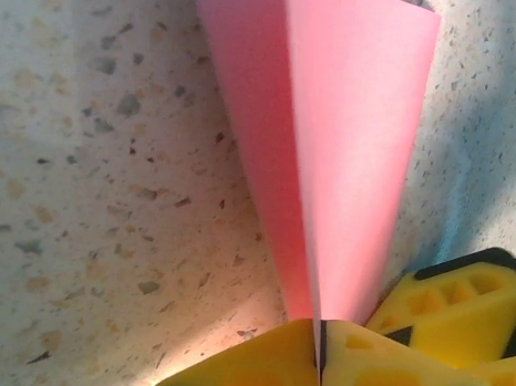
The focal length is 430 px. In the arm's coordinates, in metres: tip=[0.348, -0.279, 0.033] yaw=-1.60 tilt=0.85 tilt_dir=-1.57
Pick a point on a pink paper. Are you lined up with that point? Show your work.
Pink paper: pixel (329, 58)
Where the gripper would land if it went straight down: (255, 297)
Gap right in the picture: about 0.021 m
Gap up in the picture: about 0.055 m
Picture right, in the arm's axes = (cos(yaw), sin(yaw)) = (cos(-1.60), sin(-1.60)) = (-0.029, -1.000)
Picture up, in the arm's axes = (-sin(yaw), cos(yaw)) = (1.000, -0.029)
Move = gap right * picture right + gap up * picture up = 0.021 * (-0.029, -1.000) + 0.055 * (1.000, -0.029) = (0.054, -0.023) m
Target = tip + move = (0.348, -0.279) + (0.054, -0.023) = (0.402, -0.302) m
Distance to move = sqrt(0.054^2 + (-0.023)^2) = 0.059 m
Lined up (within 0.02 m)? 0.059 >= 0.02, so no
